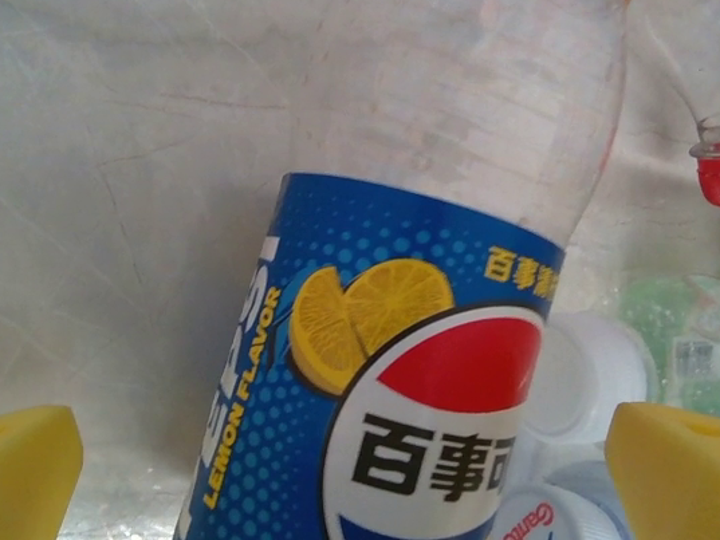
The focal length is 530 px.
Sideways, where's the blue-labelled Pepsi bottle seen at (413, 351) compared to the fingertips?
Answer: 10 mm to the right
In this wrist-cam shot, should you move up or down to point straight at the blue-labelled Pepsi bottle seen at (413, 351)?
A) down
B) up
Answer: B) up
Range to the blue-labelled Pepsi bottle seen at (413, 351)?
A) 172 mm
B) 79 mm
C) 376 mm
D) 36 mm
Answer: B) 79 mm
